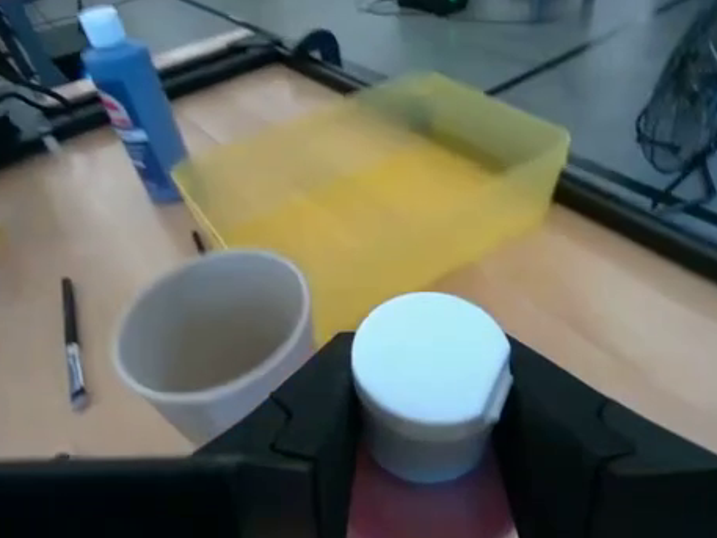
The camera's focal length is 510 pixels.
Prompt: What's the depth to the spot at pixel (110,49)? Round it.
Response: About 16in.

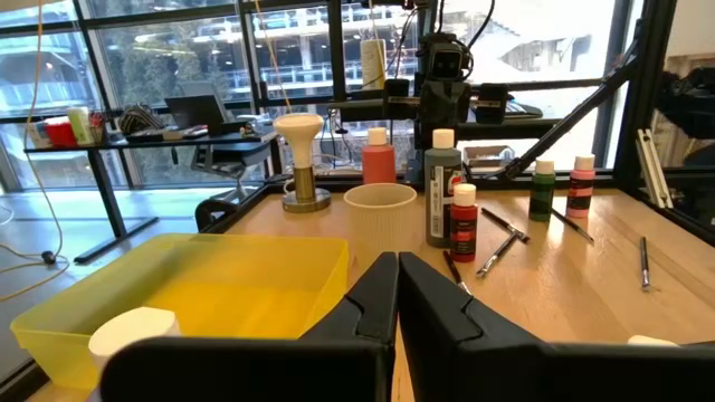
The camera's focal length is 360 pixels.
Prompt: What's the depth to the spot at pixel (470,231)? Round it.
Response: About 18in.

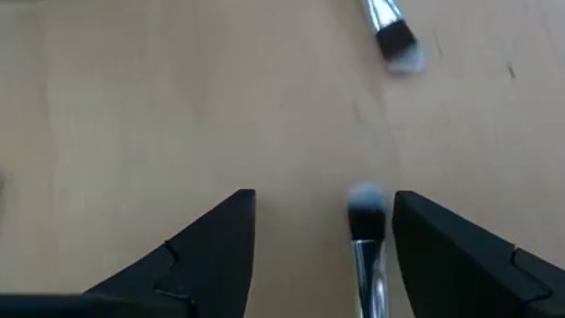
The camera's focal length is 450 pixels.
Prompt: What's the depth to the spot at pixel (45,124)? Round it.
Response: About 5in.

